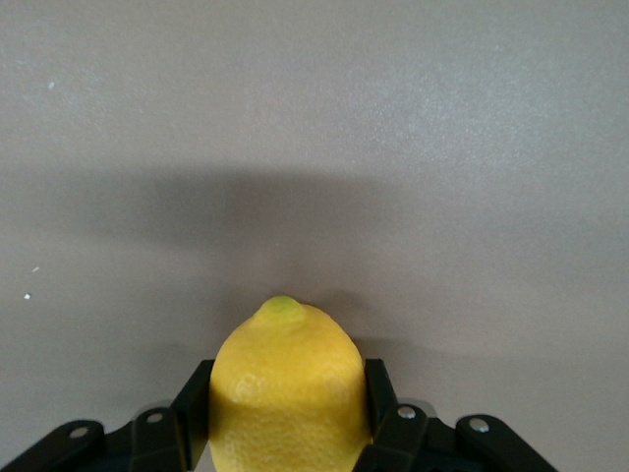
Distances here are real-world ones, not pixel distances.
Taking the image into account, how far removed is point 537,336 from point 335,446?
10.5cm

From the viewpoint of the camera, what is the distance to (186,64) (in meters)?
0.158

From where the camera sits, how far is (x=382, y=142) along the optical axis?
0.158 metres

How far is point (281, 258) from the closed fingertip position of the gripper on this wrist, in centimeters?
5.1

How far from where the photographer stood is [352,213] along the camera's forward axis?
0.542ft

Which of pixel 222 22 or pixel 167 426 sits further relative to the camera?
pixel 222 22

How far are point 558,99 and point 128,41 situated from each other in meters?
0.178

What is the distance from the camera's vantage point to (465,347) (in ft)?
0.568

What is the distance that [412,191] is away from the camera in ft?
0.530

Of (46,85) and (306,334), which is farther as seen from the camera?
(46,85)

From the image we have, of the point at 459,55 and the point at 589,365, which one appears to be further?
the point at 589,365

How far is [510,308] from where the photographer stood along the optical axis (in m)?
0.168

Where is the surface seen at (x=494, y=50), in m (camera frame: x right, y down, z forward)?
(0.070, -0.074, 0.149)

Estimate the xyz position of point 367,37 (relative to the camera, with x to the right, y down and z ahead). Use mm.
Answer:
(20, -80, 151)

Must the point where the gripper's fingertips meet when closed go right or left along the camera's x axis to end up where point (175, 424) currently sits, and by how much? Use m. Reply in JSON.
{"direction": "left", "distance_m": 0.030}

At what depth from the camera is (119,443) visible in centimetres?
10.8

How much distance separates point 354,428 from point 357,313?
0.173ft

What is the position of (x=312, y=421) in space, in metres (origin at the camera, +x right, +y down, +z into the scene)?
(-0.002, 0.062, 0.128)

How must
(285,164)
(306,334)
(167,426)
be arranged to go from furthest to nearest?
(285,164)
(306,334)
(167,426)

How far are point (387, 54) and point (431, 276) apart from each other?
0.311ft

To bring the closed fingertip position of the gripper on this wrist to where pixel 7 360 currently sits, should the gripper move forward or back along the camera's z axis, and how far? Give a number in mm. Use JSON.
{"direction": "forward", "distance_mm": 28}

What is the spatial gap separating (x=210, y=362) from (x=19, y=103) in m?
0.141

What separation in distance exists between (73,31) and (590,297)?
0.818ft

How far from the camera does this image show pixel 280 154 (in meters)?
0.162

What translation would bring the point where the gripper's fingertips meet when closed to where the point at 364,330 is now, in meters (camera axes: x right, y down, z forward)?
(0.032, -0.017, 0.011)

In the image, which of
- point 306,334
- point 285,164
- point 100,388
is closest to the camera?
point 306,334

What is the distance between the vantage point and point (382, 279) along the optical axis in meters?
0.170
